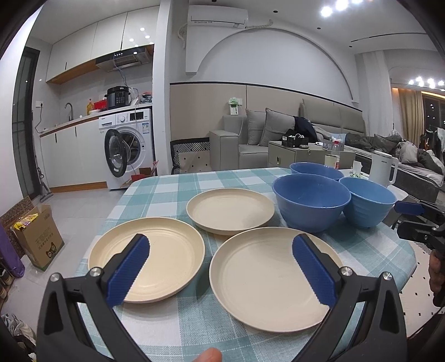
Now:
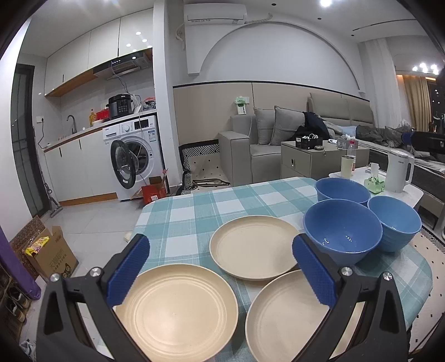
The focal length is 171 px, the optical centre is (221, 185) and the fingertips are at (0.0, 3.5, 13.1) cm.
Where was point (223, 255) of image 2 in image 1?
[198, 216]
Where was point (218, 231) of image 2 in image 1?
[196, 197]
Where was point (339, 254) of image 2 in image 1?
[303, 209]
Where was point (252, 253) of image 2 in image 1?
[226, 216]
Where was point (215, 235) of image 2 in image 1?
[194, 200]
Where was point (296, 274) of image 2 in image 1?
[265, 231]
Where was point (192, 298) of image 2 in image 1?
[165, 246]
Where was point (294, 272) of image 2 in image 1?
[264, 229]
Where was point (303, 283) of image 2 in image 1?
[274, 243]
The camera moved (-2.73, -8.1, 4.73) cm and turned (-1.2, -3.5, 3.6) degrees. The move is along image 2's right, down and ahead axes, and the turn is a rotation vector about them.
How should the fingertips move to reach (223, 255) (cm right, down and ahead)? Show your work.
In image 1: (198, 216)
Lens distortion: too large to triangulate
Depth ≈ 33.3 cm
Right of the camera ≈ 0.5 cm
Down from the camera ≈ 14.7 cm
Offset = (right, down, depth) − fingertips = (0.5, 14.7, 33.3) − (0.0, 3.5, 13.1) = (0.5, 11.2, 20.2) cm
Would the fingertips close on that exact spot? no
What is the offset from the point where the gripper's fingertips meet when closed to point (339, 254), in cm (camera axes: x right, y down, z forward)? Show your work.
In image 1: (303, 209)
Lens distortion: too large to triangulate
Depth ≈ 19.8 cm
Right of the camera ≈ 18.0 cm
Down from the camera ≈ 10.6 cm
Offset = (right, down, depth) − fingertips = (18.0, 10.6, 19.8) − (0.0, 3.5, 13.1) = (18.0, 7.1, 6.7) cm
Would the fingertips close on that exact spot? no
